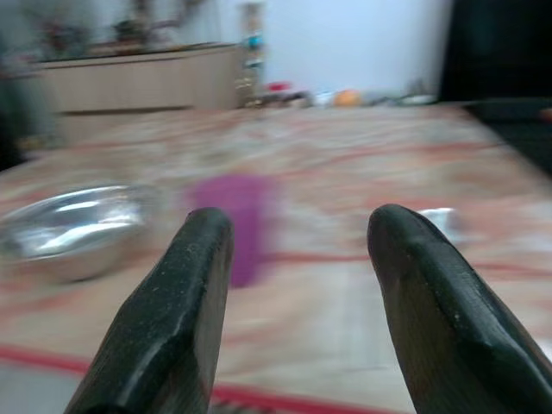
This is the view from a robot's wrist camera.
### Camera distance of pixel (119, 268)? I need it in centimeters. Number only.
31.6

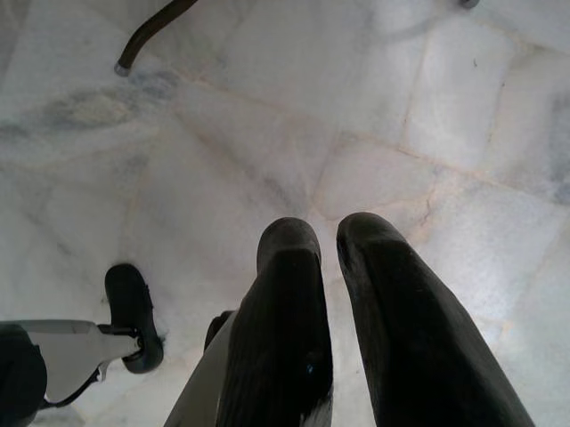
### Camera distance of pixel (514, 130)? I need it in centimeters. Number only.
62.1

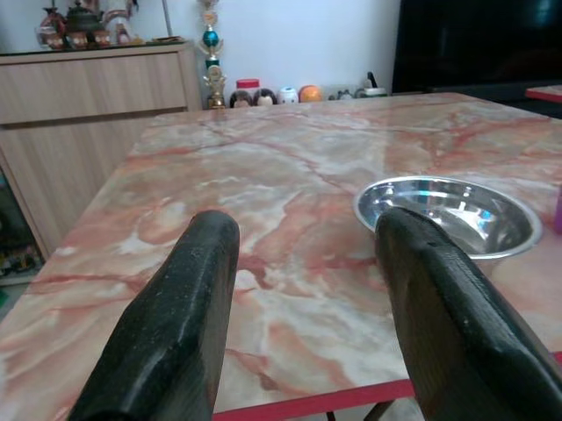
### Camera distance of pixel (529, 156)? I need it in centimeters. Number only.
54.2

